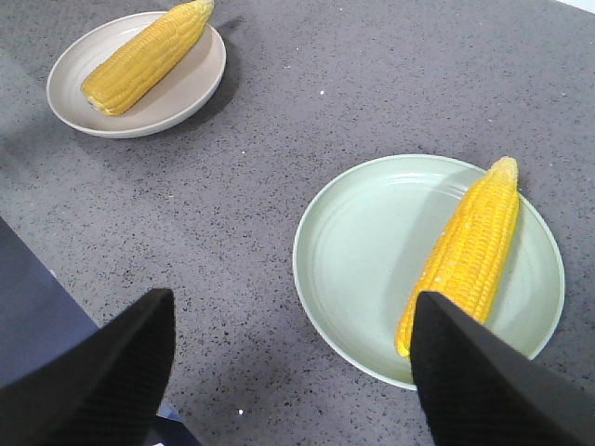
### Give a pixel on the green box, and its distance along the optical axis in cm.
No green box in view, so I can't say.

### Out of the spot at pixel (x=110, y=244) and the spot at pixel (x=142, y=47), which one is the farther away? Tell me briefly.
It would be the spot at pixel (x=142, y=47).

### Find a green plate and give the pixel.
(x=353, y=242)

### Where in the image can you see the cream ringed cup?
I can't tell, because I don't see any cream ringed cup.

